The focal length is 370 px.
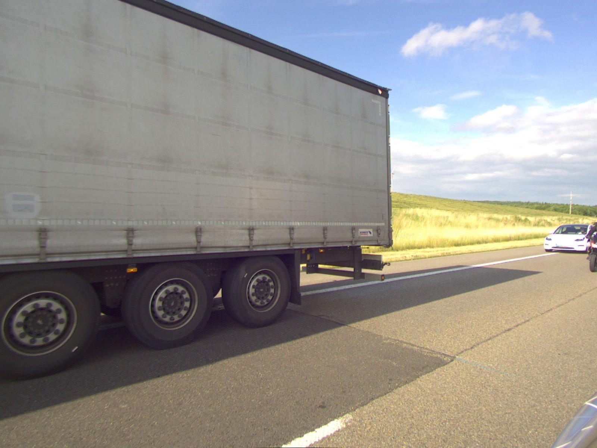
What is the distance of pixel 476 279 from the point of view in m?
9.53

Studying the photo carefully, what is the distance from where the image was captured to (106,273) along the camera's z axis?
416 centimetres

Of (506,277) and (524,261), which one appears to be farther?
(524,261)

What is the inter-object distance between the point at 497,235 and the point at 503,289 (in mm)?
22988

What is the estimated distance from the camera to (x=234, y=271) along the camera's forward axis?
208 inches

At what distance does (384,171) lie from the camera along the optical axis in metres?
7.00

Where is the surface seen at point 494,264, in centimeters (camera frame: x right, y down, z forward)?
(681, 136, 1288)

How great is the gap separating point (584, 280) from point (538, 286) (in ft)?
6.75

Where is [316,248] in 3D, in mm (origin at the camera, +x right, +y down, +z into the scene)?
(311, 415, 6484)

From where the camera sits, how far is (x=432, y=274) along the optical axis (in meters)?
10.3

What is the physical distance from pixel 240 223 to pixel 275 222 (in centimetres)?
53

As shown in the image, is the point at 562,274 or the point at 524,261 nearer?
the point at 562,274

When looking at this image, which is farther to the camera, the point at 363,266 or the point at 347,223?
the point at 363,266

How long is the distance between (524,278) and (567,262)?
217 inches

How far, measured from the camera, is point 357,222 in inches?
254

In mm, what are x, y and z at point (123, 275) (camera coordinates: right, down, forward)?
(-1995, 566, 4235)

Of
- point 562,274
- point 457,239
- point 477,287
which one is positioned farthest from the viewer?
point 457,239

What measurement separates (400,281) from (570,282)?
410 centimetres

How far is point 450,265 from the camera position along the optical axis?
12.8 m

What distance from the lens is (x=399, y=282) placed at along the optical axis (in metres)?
8.96

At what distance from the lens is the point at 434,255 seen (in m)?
16.4

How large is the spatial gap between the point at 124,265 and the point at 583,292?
8808 millimetres

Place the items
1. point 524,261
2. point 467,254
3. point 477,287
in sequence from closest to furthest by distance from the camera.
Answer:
point 477,287 < point 524,261 < point 467,254
